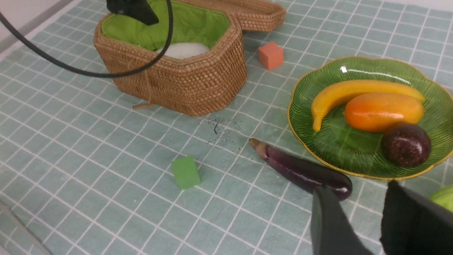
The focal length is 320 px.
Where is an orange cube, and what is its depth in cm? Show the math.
Pixel: (271, 54)
Opposite edges: (265, 44), (276, 67)
Size in pixels = √((276 − 265)² + (67 − 44)²) = 25 px
Actual size ≈ 5.0 cm
Distance from the camera = focal length × actual size ÷ size in pixels = 320 × 5.0 ÷ 25 = 64.0 cm
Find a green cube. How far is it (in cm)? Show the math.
Pixel: (188, 180)
Opposite edges: (181, 158), (190, 187)
Size in pixels = √((190 − 181)² + (187 − 158)²) = 30 px
Actual size ≈ 4.7 cm
Distance from the camera = focal length × actual size ÷ size in pixels = 320 × 4.7 ÷ 30 = 50.1 cm
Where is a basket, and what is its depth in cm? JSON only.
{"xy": [192, 85], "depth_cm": 52.8}
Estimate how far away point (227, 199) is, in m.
0.488
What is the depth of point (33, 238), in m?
0.492
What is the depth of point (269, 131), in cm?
55.5
